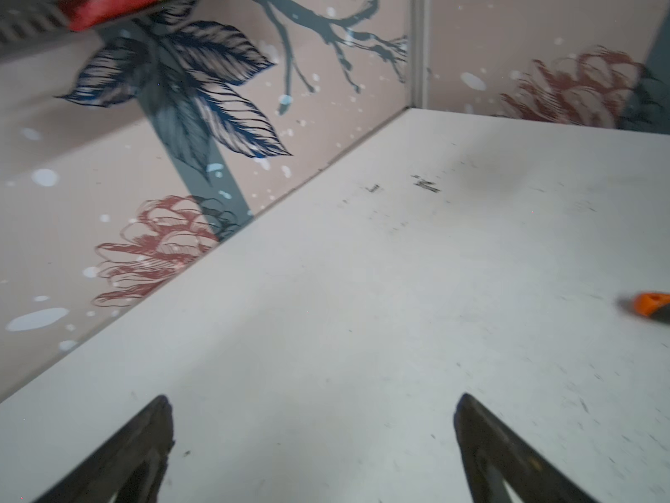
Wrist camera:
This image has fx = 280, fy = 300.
### What's the 3D distance point (502,28) to point (471,106)?
Looks like 16.1 cm.

### Need depth of point (99,257) from the camera.
Roughly 41.2 cm from the viewpoint.

### How distant is point (99,257) from point (428,43)?
The distance is about 84.4 cm.

